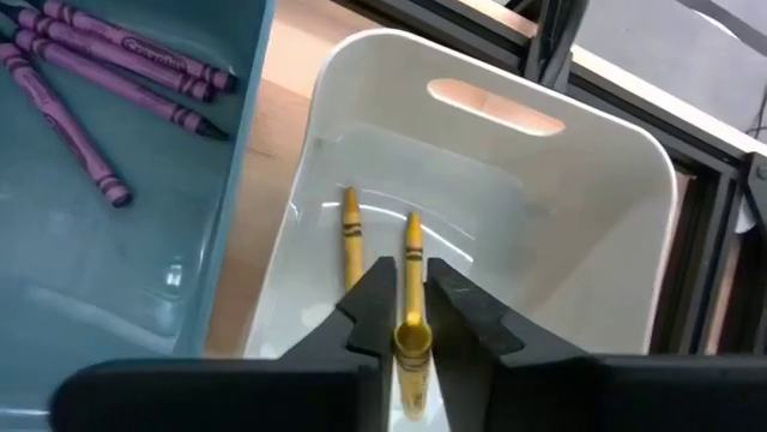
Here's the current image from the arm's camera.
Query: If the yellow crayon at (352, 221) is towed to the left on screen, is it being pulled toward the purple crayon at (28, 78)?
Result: yes
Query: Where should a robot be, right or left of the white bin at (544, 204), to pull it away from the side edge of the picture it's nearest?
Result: left
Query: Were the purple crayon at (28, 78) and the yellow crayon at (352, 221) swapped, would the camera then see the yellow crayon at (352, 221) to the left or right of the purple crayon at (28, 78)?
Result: left
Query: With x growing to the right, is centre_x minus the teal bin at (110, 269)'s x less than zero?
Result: no
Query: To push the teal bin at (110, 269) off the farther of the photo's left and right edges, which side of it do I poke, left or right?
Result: left
